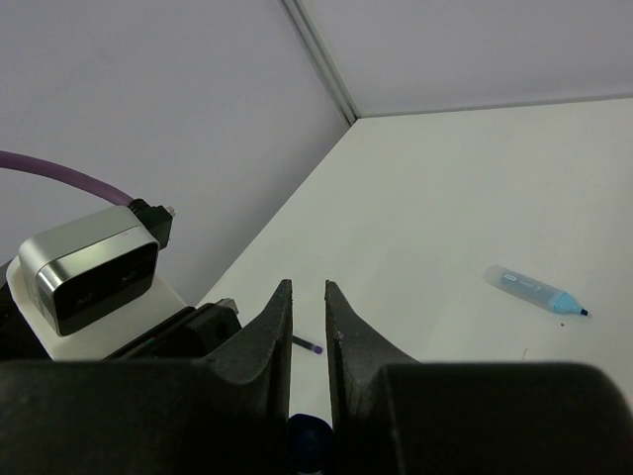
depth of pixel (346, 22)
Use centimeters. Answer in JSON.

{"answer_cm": 73.9}

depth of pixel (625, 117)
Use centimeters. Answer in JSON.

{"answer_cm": 49.4}

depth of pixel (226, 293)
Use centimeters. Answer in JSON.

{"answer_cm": 68.1}

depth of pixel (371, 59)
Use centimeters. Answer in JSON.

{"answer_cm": 77.2}

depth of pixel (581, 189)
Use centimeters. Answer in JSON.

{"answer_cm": 45.3}

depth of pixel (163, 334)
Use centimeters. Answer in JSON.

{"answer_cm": 16.8}

